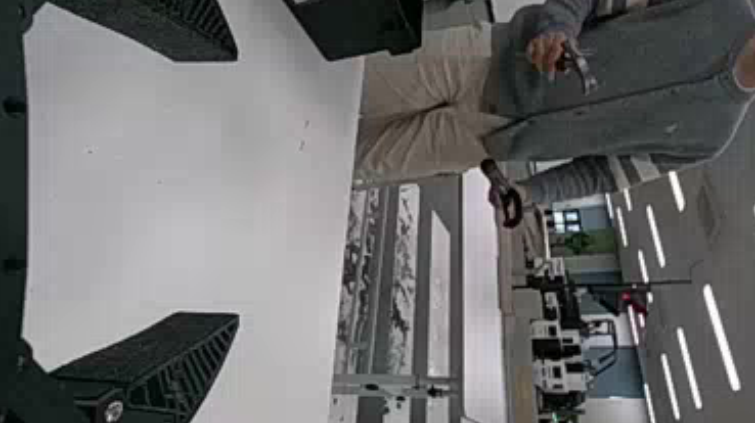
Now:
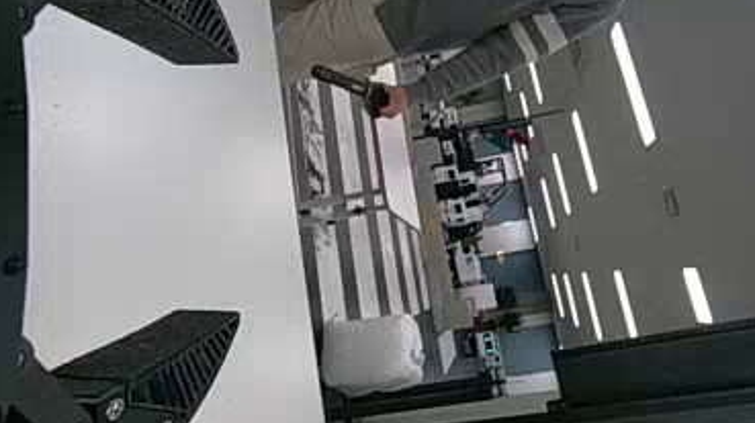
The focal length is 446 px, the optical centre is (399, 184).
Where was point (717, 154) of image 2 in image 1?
out of view
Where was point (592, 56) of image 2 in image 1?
[730, 228]
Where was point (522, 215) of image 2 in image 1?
[636, 392]
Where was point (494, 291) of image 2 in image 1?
out of view
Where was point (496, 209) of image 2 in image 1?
[603, 379]
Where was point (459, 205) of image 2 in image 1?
[558, 368]
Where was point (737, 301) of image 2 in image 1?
out of view
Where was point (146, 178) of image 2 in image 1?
out of view
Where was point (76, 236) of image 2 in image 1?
out of view
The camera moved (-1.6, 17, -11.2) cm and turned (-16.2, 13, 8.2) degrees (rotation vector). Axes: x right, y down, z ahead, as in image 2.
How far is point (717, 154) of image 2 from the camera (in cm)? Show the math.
Same point in image 1: out of view, so can't triangulate
Depth by eye ~ 312.7 cm
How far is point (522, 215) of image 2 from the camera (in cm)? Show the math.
Same point in image 1: (636, 392)
Lens distortion: small
With the camera's turn undone = (636, 392) rotated by (16.2, -13, -8.2) degrees = (521, 219)
Disparity in y = 219 - 215 = 4 px, too small to triangulate
Depth by eye ~ 784.7 cm
